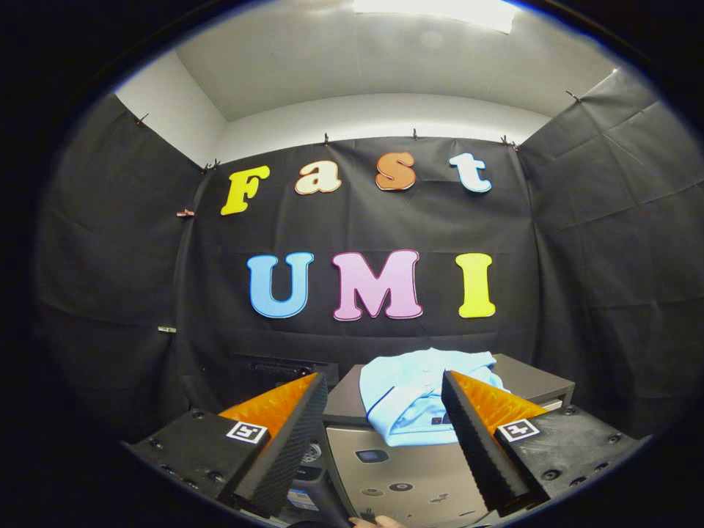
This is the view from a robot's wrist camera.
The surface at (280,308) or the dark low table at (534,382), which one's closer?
It's the dark low table at (534,382).

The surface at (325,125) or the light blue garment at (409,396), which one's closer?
It's the light blue garment at (409,396).

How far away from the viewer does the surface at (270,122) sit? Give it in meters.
Roughly 1.431 m from the viewpoint.

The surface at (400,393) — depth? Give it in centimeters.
The depth is 29.9 cm.

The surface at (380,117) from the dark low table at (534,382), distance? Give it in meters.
My estimate is 1.631 m.

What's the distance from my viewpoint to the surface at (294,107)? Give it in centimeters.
I'd say 143.8 cm.

